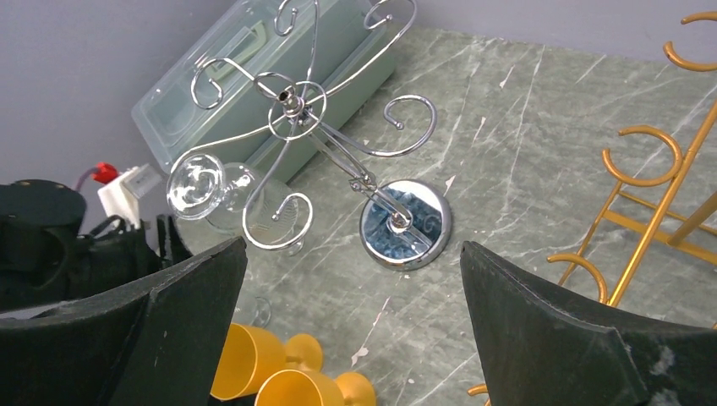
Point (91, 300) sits 3.3 inches from the camera.
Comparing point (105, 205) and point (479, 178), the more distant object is point (479, 178).
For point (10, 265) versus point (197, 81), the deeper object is point (197, 81).
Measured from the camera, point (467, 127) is 24.0 inches away.
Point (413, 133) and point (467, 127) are 3.6 inches apart.
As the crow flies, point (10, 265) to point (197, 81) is 14.6 inches.
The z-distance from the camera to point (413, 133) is 25.3 inches.
